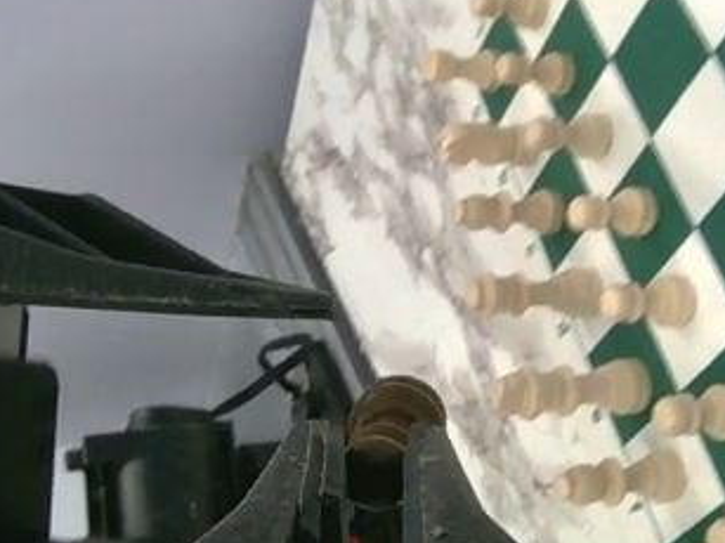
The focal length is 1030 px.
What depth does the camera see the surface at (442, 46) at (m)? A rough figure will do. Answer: 0.48
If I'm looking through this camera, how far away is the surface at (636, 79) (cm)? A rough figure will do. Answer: 34
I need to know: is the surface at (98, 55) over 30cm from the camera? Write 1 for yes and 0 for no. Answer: 1
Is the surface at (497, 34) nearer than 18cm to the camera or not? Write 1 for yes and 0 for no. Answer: 0
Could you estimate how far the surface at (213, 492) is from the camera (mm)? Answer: 509
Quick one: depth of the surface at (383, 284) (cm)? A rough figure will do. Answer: 55
